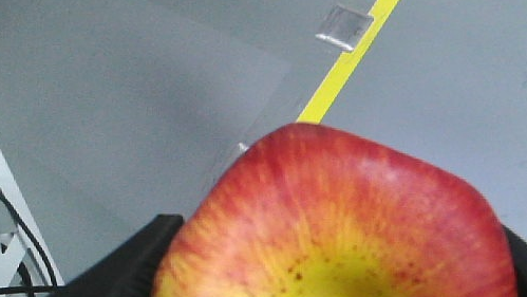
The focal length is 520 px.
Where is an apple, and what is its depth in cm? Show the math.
Position in the image: (339, 266)
Opposite edges: (163, 258), (511, 258)
Size in the image = 511 − 163 = 348 px
Physical size ≈ 6.4 cm
Distance from the camera = focal length × physical size ÷ size in the image = 520 × 6.4 ÷ 348 = 9.6 cm
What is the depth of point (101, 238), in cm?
120.8
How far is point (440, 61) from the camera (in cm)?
123.7
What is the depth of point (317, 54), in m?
1.324
